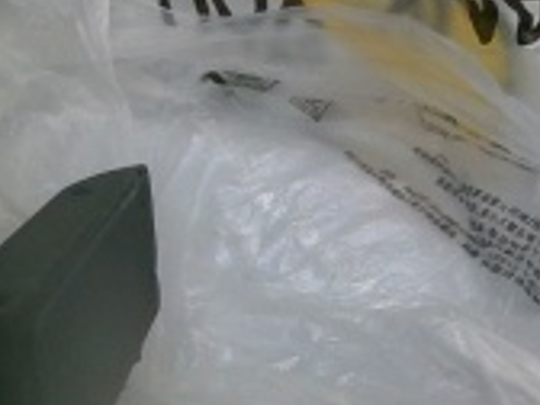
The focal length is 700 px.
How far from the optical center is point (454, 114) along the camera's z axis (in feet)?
0.726

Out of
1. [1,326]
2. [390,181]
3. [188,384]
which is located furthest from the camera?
[390,181]

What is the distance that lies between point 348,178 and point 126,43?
0.372 ft

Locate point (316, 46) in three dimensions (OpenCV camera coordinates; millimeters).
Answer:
(18, -58, 257)

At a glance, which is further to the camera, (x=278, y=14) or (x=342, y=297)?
(x=278, y=14)

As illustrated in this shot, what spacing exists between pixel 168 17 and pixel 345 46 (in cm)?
8.1

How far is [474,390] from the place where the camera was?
186mm

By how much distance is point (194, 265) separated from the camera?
237 millimetres

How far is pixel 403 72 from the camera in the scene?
236mm

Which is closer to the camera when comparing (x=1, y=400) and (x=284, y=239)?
(x=1, y=400)

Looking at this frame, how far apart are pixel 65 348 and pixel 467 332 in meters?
0.145

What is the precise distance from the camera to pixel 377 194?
24.6 cm

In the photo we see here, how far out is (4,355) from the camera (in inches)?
2.66

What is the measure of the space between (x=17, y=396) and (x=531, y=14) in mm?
179

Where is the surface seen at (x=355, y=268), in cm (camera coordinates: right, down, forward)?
(2.8, 2.1, 22.2)

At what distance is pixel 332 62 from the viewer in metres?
0.258

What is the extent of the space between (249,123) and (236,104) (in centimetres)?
1.4

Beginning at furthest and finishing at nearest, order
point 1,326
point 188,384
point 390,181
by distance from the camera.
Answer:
1. point 390,181
2. point 188,384
3. point 1,326

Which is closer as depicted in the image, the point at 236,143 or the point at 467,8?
the point at 467,8

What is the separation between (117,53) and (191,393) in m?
0.157

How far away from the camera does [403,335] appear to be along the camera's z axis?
20.1 centimetres

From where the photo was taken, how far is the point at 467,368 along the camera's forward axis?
0.189 metres

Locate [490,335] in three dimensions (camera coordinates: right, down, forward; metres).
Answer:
(0.062, 0.038, 0.193)
